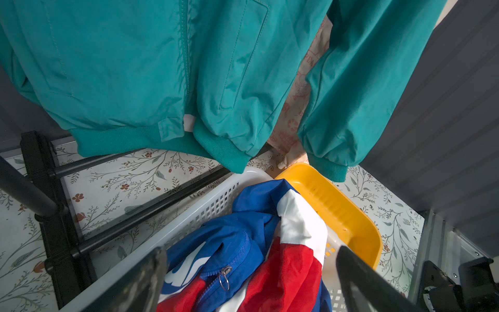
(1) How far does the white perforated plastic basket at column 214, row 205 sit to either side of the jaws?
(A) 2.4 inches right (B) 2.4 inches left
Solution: (B)
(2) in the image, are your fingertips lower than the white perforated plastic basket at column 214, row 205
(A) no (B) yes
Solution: (B)
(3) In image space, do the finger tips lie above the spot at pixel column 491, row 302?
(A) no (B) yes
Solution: (B)
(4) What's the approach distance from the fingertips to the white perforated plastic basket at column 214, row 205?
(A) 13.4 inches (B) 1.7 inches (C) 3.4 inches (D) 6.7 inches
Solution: (D)
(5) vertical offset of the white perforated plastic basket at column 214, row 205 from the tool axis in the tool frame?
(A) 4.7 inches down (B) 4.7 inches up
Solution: (A)
